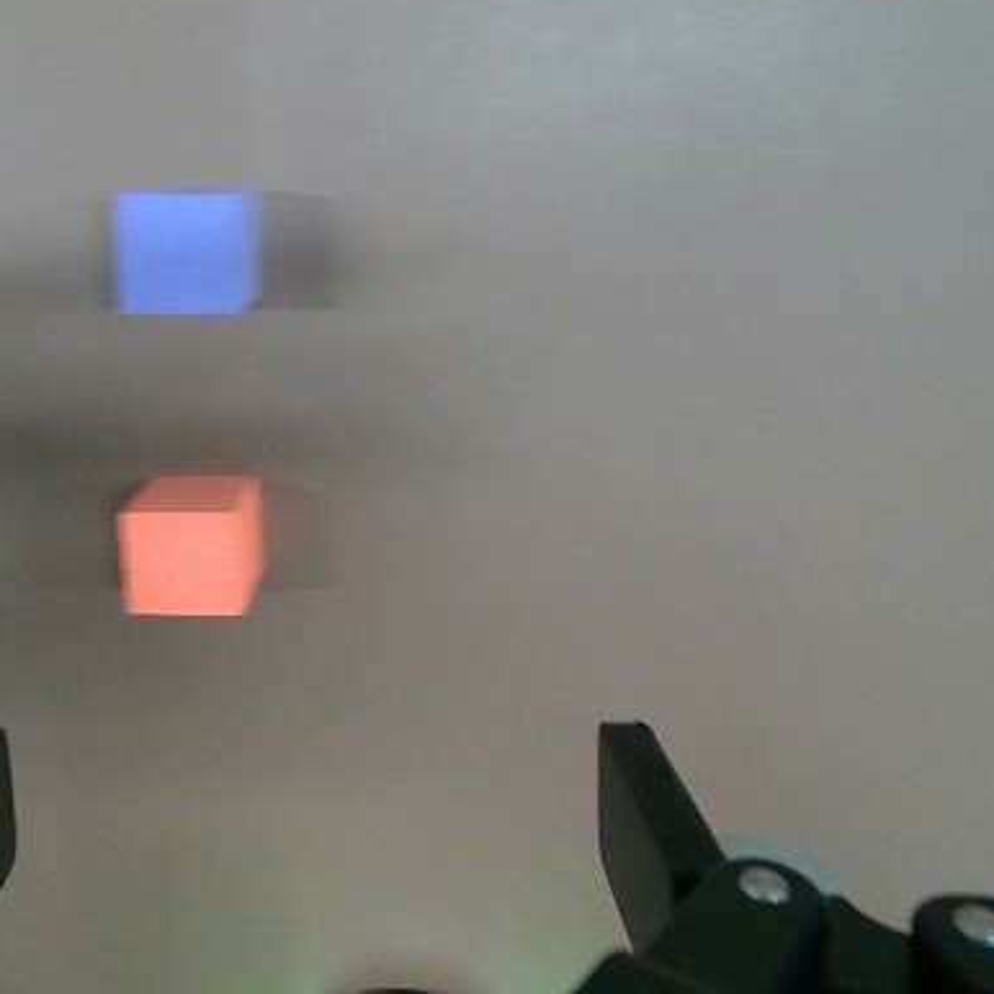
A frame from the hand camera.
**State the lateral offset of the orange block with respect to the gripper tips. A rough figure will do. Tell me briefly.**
Around 8 centimetres left.

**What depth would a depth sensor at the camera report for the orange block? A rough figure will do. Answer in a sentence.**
It's roughly 53 centimetres from the lens.

